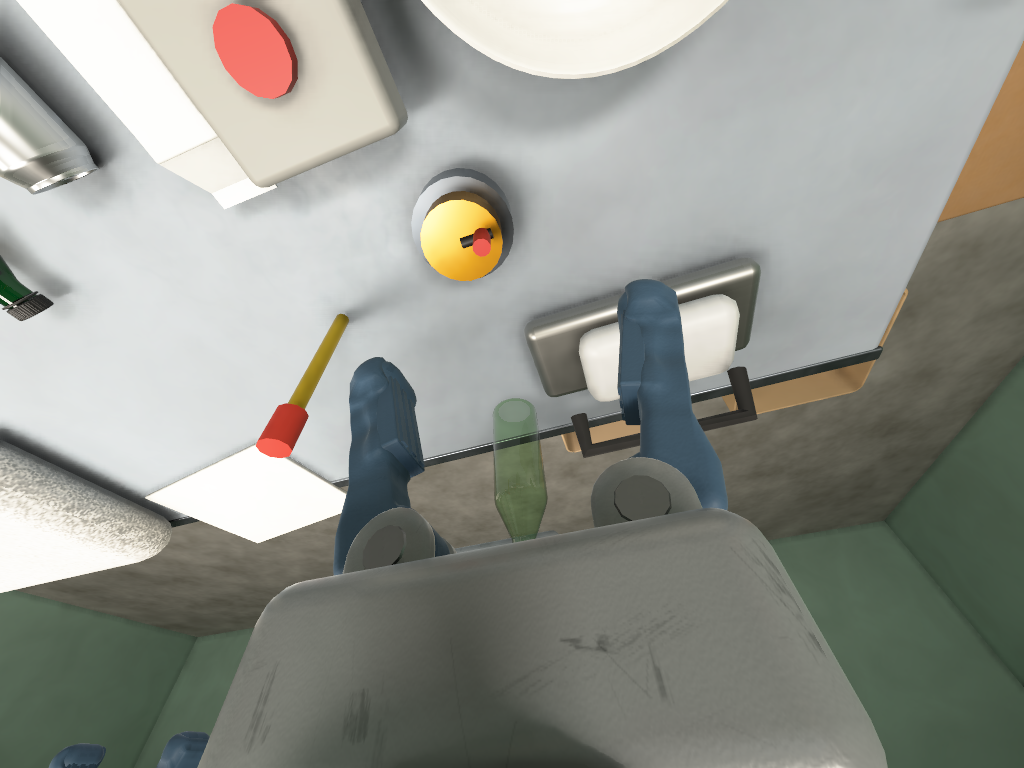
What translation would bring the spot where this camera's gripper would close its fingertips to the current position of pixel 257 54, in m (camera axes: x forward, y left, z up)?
(0.104, 0.157, 0.193)

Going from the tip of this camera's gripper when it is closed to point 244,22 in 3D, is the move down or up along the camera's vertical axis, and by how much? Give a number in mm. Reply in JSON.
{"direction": "up", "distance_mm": 203}

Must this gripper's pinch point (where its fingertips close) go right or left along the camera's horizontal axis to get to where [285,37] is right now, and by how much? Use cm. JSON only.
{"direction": "left", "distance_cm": 13.9}

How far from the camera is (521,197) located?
1.209 feet

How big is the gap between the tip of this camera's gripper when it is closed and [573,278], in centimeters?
33.8

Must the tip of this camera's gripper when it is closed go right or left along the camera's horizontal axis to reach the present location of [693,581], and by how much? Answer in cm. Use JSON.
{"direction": "right", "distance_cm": 2.1}

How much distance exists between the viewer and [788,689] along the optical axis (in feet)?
0.10

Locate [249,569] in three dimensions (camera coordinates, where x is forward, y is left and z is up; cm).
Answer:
(298.3, 216.0, -152.6)

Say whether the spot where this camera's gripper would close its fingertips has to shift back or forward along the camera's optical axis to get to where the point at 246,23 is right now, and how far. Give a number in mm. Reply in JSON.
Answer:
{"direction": "forward", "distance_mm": 94}

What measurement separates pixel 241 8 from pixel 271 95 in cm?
4.0

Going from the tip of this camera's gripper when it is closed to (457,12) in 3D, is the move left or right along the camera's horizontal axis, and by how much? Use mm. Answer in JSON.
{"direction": "left", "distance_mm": 33}

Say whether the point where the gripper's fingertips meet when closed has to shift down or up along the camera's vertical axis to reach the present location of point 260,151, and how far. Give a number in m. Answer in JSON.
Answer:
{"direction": "up", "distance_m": 0.159}

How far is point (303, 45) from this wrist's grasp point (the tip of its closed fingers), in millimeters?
265

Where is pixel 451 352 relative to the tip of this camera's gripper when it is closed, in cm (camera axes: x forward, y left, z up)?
(37.6, 8.1, 3.0)

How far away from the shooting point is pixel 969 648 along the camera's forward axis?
236.0 centimetres

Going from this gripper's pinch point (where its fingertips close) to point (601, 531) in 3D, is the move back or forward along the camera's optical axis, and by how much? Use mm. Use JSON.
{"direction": "back", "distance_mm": 75}

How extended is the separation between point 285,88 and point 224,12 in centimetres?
4.0

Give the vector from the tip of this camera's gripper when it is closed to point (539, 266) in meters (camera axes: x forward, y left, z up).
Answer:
(0.297, -0.033, 0.123)

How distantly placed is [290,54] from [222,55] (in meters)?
0.04

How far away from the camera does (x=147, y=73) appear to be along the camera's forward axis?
0.25 m
